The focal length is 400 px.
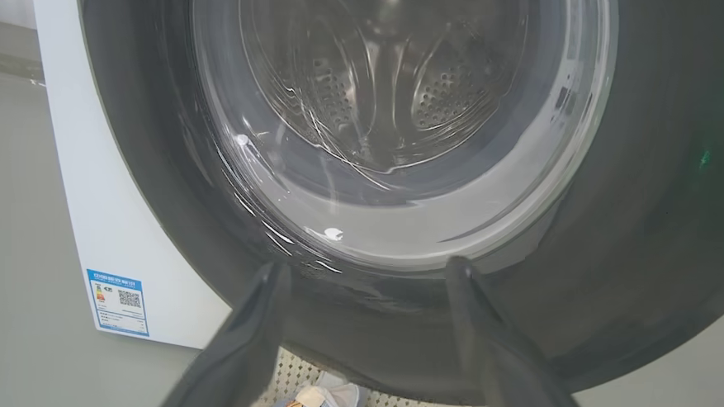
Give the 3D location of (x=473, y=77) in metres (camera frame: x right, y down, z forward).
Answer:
(0.110, -0.123, 0.400)

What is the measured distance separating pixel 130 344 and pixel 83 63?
0.395 meters

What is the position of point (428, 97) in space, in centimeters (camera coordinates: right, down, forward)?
(6.7, -10.5, 41.2)

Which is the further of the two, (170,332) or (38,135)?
(38,135)

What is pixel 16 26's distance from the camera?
1.340 metres

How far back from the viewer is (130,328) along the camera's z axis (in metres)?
0.552

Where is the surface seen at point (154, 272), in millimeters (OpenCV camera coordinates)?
(-250, 85, 496)

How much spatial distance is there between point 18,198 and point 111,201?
515 mm

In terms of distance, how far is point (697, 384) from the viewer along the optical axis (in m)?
0.759

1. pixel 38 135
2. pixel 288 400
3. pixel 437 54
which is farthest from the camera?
pixel 38 135

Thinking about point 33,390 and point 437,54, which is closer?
point 437,54

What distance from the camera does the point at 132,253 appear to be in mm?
483

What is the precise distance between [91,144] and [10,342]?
345 millimetres

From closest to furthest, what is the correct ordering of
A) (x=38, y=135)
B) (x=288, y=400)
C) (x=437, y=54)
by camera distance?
1. (x=437, y=54)
2. (x=288, y=400)
3. (x=38, y=135)

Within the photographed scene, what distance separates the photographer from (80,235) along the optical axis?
472 millimetres

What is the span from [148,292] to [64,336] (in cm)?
17.3

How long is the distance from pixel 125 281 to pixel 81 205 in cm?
10.9

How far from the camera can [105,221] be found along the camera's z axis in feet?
1.513

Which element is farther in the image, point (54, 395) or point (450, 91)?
point (54, 395)

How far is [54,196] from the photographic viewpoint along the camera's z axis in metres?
0.813

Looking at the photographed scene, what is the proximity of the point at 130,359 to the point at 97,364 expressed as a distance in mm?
40

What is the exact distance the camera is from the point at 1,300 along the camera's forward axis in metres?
0.592

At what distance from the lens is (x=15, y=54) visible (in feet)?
3.937
